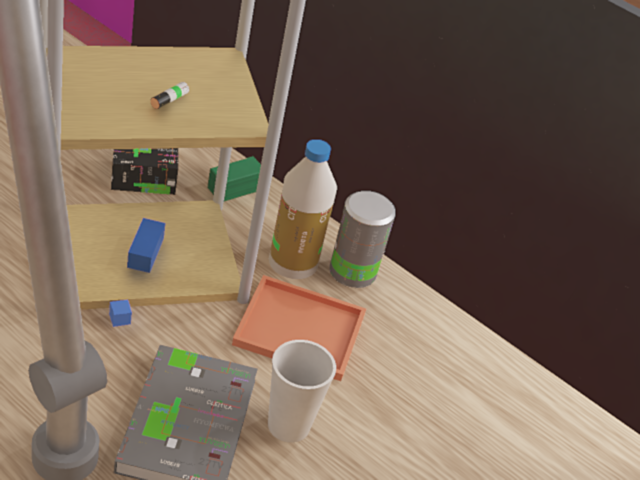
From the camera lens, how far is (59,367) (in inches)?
40.90

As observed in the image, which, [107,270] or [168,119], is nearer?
[168,119]

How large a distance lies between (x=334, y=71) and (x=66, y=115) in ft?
2.35

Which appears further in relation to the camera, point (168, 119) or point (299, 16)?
point (168, 119)

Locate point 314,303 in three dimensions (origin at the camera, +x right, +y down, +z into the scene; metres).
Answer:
(-0.007, 0.083, 1.401)

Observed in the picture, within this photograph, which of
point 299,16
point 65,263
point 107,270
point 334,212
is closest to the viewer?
point 65,263

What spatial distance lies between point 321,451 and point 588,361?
0.65 meters

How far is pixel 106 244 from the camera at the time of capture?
4.585 feet

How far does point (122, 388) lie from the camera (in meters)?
1.25

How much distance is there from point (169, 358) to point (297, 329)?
0.592ft

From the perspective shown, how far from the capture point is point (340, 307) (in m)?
1.40

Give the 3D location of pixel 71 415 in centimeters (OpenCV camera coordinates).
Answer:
(-25.1, 17.7, 108.1)

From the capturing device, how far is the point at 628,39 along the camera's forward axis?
142.9cm

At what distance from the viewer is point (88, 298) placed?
132.1 centimetres

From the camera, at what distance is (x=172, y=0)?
6.575 ft

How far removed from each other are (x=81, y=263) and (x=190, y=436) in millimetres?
306

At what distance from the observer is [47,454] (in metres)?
1.12
